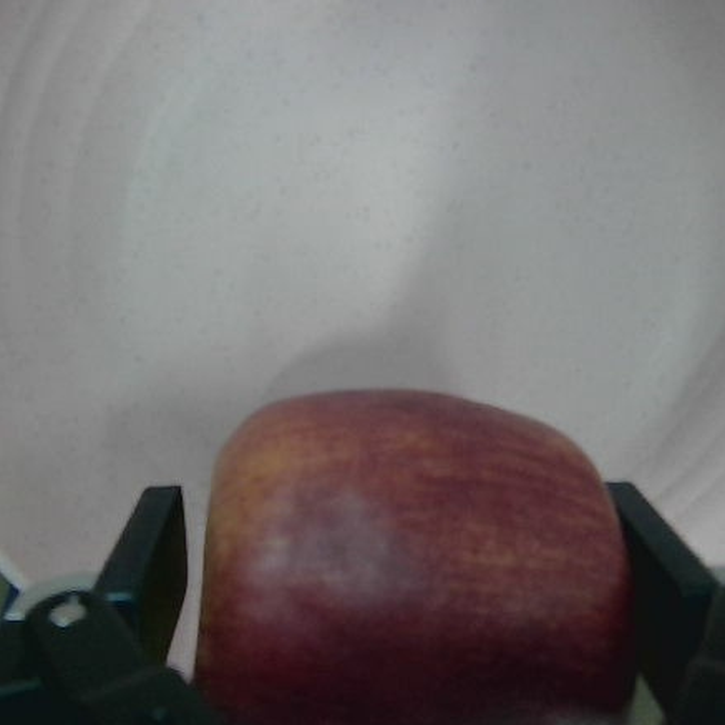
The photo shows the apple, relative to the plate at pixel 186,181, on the right.
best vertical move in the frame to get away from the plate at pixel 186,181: down
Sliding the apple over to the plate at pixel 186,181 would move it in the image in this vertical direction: up.
